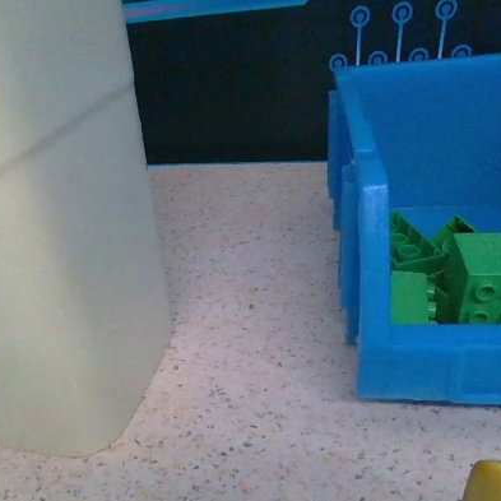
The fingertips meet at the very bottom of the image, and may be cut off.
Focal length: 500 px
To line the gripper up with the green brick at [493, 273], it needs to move 12.9 cm to the right.
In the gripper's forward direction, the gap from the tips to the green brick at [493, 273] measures 14.7 cm.
